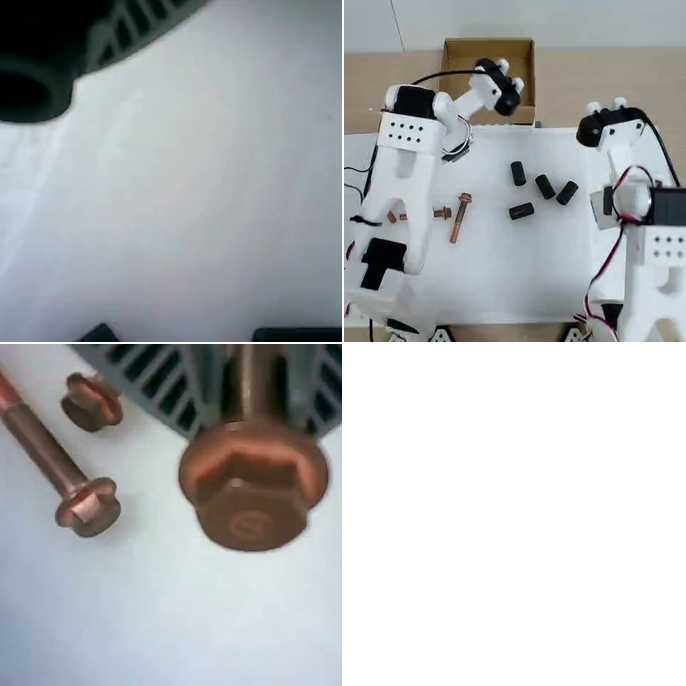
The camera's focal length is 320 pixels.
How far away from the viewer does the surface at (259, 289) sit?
Around 26.4 centimeters.

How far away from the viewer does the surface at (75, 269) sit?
Around 25.7 centimeters.

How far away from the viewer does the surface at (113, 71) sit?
Around 23.8 centimeters.

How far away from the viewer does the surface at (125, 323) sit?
Around 26.4 centimeters.

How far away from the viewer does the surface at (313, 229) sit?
Around 25.7 centimeters.

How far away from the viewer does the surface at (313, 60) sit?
Around 24.0 centimeters.

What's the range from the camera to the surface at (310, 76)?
The depth is 24.2 centimeters.

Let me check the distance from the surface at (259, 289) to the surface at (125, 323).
That's roughly 11.3 centimeters.

